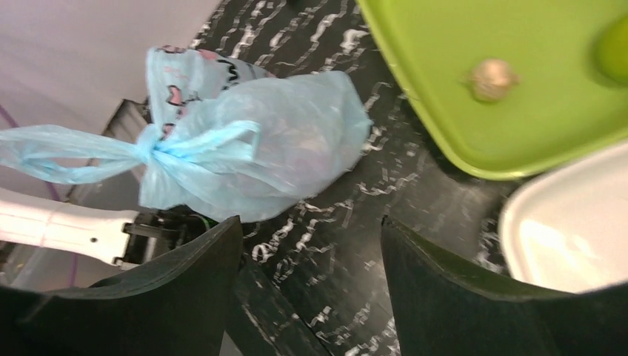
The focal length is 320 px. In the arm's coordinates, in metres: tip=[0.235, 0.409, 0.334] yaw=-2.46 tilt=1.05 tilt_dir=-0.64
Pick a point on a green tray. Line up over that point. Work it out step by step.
Green tray: at (559, 118)
Where the gripper would land: (394, 220)
Offset right in the picture ≈ 0.196 m
Offset up in the picture ≈ 0.118 m
Picture right, in the arm's axes = (cos(yaw), sin(yaw)) = (cos(-2.46), sin(-2.46)) = (-0.777, -0.630)
Picture up, in the arm's axes = (-sin(yaw), cos(yaw)) = (0.630, -0.777)
Move = offset right × picture right + offset up × picture up = 0.196 × (-0.777, -0.630) + 0.118 × (0.630, -0.777) = (-0.078, -0.215) m
Target = tip + move = (0.235, 0.409) + (-0.078, -0.215) = (0.157, 0.194) m
Length of the move = √((-0.078)² + (-0.215)²) = 0.229 m
Already lined up (within 0.02 m)? 0.229 ≥ 0.02, so no
